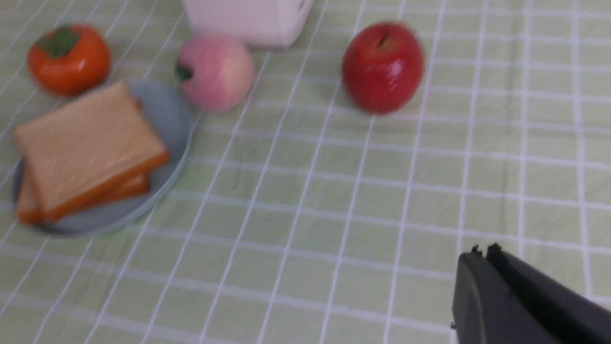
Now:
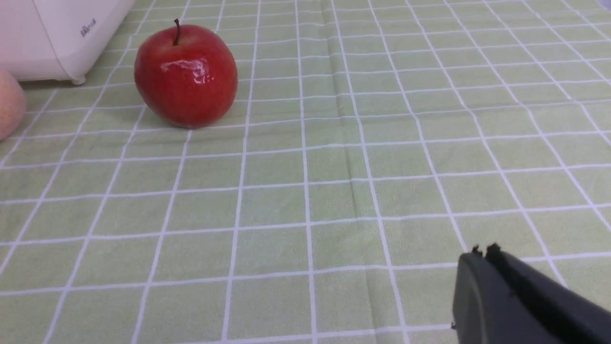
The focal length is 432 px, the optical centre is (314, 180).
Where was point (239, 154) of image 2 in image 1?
[411, 149]
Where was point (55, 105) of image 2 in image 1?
[267, 72]
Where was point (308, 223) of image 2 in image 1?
[460, 231]
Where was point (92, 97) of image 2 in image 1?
[294, 66]
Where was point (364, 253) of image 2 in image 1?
hidden
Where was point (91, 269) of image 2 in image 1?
[302, 234]
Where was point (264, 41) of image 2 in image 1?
[447, 9]
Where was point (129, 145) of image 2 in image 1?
[326, 125]
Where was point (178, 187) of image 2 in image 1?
[362, 175]
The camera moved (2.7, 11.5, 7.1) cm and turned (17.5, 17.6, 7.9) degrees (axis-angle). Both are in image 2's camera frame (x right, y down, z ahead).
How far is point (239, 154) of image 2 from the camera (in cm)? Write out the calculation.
Match in image 1: (411, 149)
Lens distortion: small
Without the rotation = (411, 149) rotated by (-17.5, -17.6, -7.9) degrees = (281, 279)
Parallax in y = 279 - 154 = 125 px
Pixels from centre = 279 - 180 = 99 px
Depth = (focal length * move down - pixels from centre * move ahead) / parallax = (432 * 11.5 - 99 * 7.1) / 125 = (4968 - 702.9) / 125 = 4265.1 / 125 = 34.1 cm
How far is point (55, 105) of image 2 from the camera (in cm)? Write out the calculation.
Match in image 1: (267, 72)
Lens distortion: small
Without the rotation = (267, 72) rotated by (-17.5, -17.6, -7.9) degrees = (120, 221)
Parallax in y = 221 - 105 = 116 px
Pixels from centre = 221 - 180 = 41 px
Depth = (focal length * move down - pixels from centre * move ahead) / parallax = (432 * 11.5 - 41 * 7.1) / 116 = (4968 - 291.1) / 116 = 4676.9 / 116 = 40.3 cm
